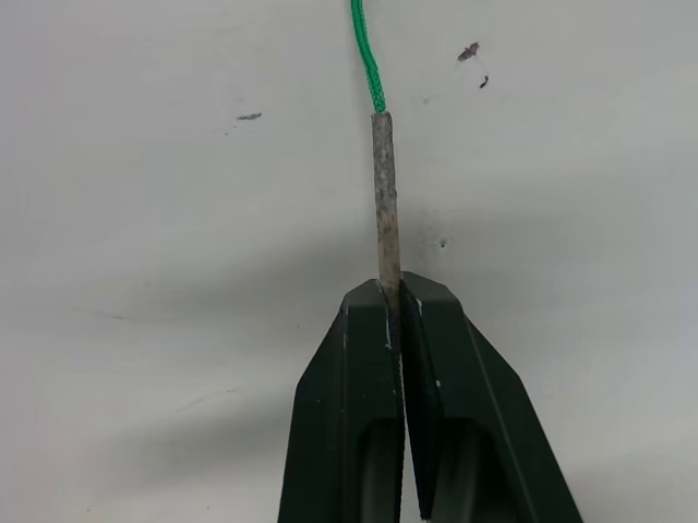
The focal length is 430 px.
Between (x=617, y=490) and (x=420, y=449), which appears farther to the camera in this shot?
(x=617, y=490)

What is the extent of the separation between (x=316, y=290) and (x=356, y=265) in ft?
0.037

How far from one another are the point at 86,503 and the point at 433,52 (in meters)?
0.139

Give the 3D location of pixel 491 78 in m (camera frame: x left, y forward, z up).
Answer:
(-0.038, 0.114, 0.048)

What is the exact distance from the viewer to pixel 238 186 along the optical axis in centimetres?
10.6

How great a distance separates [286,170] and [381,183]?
2.4 cm

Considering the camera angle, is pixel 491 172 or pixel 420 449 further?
pixel 491 172

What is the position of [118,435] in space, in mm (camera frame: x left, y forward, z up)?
(54, 99, -42)

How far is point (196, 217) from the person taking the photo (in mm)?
105

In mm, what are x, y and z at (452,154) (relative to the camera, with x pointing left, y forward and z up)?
(-27, 110, 27)

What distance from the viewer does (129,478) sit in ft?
0.323

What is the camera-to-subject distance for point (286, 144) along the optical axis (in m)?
0.107

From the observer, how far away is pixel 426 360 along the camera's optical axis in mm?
67

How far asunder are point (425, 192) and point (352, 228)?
21 millimetres

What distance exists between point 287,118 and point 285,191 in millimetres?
19

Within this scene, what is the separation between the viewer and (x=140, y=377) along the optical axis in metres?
0.101

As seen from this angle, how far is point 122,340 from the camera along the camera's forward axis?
0.101 m

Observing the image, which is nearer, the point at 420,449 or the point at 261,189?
the point at 420,449

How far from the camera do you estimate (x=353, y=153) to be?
10.8 cm

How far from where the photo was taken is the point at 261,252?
105mm
